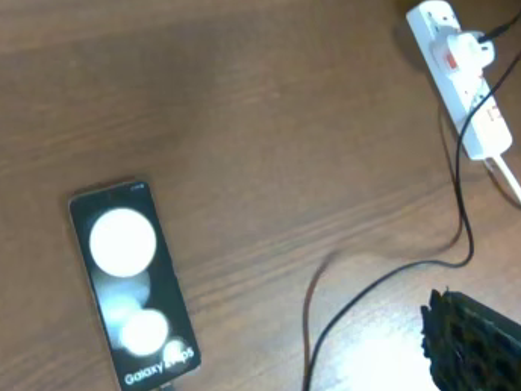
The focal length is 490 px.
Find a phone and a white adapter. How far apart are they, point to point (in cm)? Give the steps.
Phone: at (152, 343), depth ≈ 39.8 cm
White adapter: at (458, 56), depth ≈ 56.7 cm
Difference across the image ≈ 42.5 cm
Depth difference = 56.7 - 39.8 = 16.9 cm
Distance = √(difference across the image² + depth difference²) = √(42.5² + 16.9²) = 45.7 cm
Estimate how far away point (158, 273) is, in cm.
41.6
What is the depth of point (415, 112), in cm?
59.1
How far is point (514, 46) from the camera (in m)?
0.705
